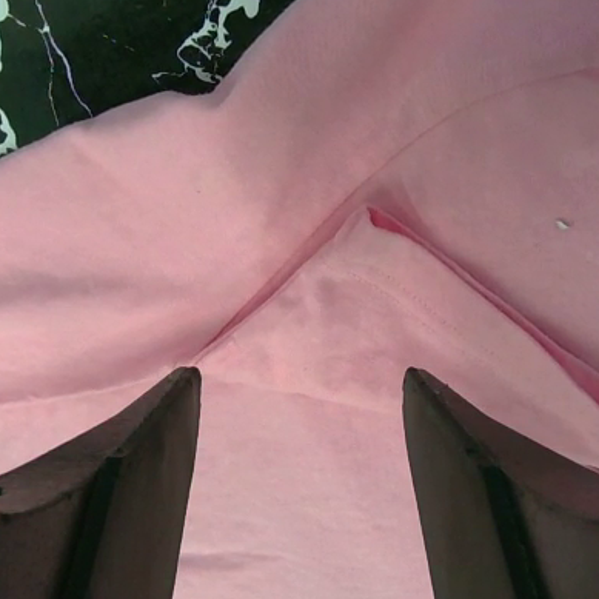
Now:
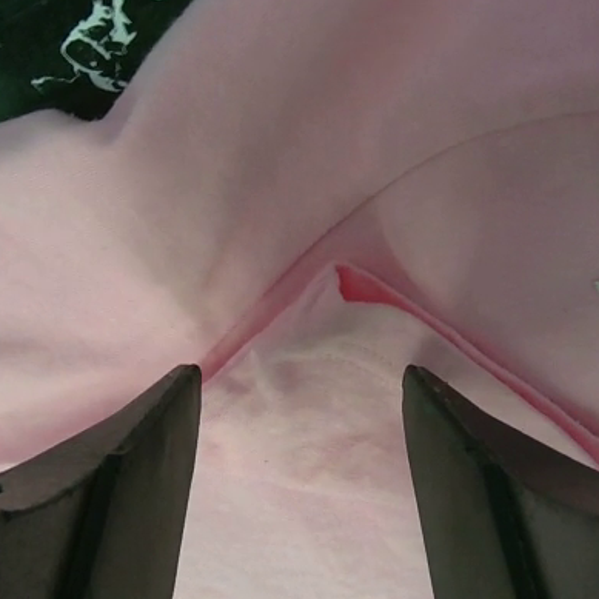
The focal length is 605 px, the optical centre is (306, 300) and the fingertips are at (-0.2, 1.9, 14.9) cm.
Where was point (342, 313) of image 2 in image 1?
[370, 243]
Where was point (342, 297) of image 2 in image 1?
[371, 231]
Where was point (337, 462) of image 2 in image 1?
[361, 373]
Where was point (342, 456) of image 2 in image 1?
[365, 368]
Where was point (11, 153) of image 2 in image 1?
[138, 120]
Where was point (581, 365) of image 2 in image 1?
[549, 289]
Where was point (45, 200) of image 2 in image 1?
[157, 157]
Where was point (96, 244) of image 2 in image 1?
[189, 192]
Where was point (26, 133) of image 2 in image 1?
[151, 105]
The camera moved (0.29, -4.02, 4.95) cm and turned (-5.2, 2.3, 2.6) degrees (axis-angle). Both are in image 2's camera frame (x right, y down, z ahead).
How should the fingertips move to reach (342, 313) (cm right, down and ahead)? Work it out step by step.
In image 1: (370, 243)
Lens distortion: small
With the camera's turn undone = (370, 243) rotated by (5.2, -2.3, -2.6) degrees = (342, 185)
Disparity in y = 185 − 313 = -128 px
Pixels from centre = 185 − 300 = -115 px
Depth = (focal length × move down − pixels from centre × move ahead) / disparity = (605 × (-4.02) − (-115) × 4.95) / (-128) = (-2432.1 − (-569.25)) / (-128) = -1862.85 / (-128) = 14.6 cm
Right of the camera = (x − centre x) × depth / focal length = (342 − 306) × 14.6 / 605 = 0.9 cm
Down from the camera = (y − centre y) × depth / focal length = (313 − 300) × 14.6 / 605 = 0.3 cm
Offset = (right, down, depth) − fingertips = (0.9, 0.3, 14.6) − (-0.2, 1.9, 14.9) = (1.1, -1.6, -0.3) cm
Between the fingers? maybe
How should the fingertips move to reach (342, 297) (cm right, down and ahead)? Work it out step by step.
In image 1: (371, 231)
Lens distortion: small
With the camera's turn undone = (371, 231) rotated by (5.2, -2.3, -2.6) degrees = (343, 173)
Disparity in y = 173 − 297 = -124 px
Pixels from centre = 173 − 300 = -127 px
Depth = (focal length × move down − pixels from centre × move ahead) / disparity = (605 × (-4.02) − (-127) × 4.95) / (-124) = (-2432.1 − (-628.65)) / (-124) = -1803.45 / (-124) = 14.5 cm
Right of the camera = (x − centre x) × depth / focal length = (342 − 306) × 14.5 / 605 = 0.9 cm
Down from the camera = (y − centre y) × depth / focal length = (297 − 300) × 14.5 / 605 = -0.1 cm
Offset = (right, down, depth) − fingertips = (0.9, -0.1, 14.5) − (-0.2, 1.9, 14.9) = (1.1, -2.0, -0.4) cm
Between the fingers? maybe
